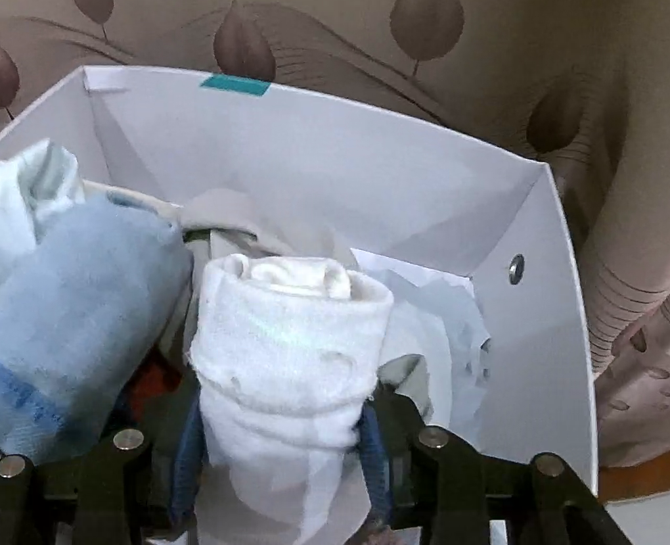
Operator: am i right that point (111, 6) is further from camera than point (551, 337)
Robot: yes
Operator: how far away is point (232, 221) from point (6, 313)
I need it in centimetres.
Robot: 8.2 cm
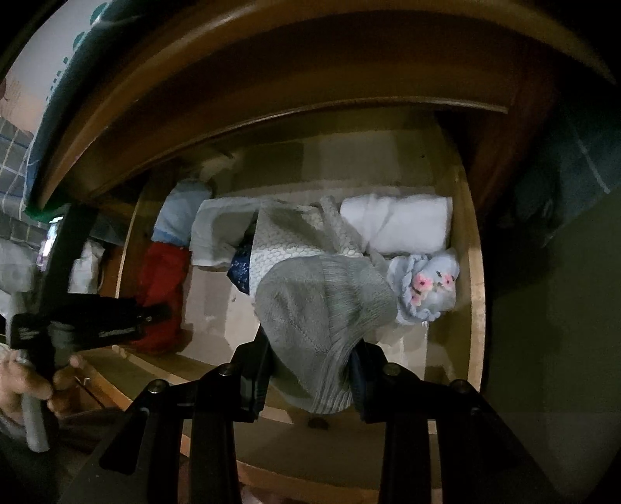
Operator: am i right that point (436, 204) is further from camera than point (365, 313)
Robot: yes
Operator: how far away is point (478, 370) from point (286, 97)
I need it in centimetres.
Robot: 18.0 cm
